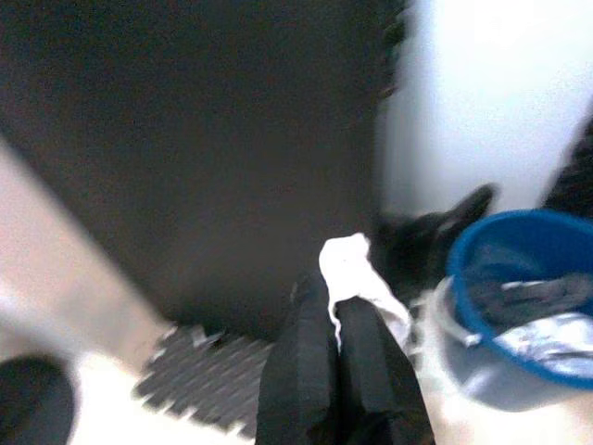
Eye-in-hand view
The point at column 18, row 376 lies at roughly 34.2 in from the camera.
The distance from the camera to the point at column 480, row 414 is 28.3 in.
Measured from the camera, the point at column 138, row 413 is 31.6 in away.
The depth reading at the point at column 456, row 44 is 24.8 in.
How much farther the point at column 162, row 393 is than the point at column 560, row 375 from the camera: 11.2 in.
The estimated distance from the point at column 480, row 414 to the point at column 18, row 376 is 39.3 in.
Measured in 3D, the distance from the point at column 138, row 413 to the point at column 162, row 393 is 2.7 in.
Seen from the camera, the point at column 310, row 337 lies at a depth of 2.9 in.
